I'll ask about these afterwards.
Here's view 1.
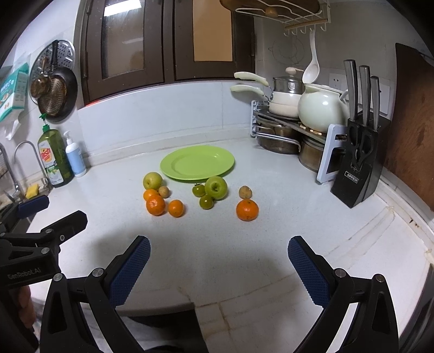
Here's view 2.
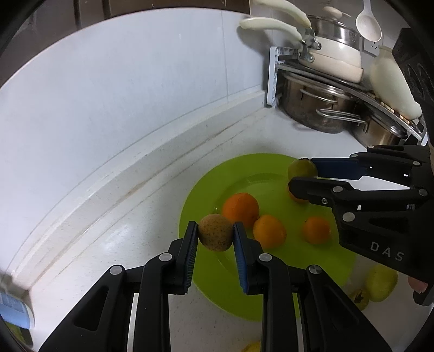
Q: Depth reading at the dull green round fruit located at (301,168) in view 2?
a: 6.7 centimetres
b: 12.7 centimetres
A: b
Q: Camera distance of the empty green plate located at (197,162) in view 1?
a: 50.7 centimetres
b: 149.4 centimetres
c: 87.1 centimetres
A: a
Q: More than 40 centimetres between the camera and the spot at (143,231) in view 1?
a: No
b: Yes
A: a
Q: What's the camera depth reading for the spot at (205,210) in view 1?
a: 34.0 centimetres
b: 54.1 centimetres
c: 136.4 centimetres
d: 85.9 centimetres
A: a
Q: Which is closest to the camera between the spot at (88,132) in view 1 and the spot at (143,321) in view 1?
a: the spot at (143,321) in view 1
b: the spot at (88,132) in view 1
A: a
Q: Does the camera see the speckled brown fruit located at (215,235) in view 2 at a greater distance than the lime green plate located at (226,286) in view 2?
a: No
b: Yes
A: a
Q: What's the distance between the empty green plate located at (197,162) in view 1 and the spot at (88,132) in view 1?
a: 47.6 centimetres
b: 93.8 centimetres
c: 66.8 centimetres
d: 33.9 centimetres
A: a
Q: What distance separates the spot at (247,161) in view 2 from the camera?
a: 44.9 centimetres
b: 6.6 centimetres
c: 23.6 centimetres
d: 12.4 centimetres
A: c
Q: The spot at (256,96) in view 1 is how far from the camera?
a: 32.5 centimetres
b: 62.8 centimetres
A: b
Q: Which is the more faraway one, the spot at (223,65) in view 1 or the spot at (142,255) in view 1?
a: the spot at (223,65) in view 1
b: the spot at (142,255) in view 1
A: a
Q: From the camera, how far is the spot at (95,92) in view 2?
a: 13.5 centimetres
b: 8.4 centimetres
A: a
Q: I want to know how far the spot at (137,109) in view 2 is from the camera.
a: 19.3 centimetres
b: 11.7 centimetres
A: a
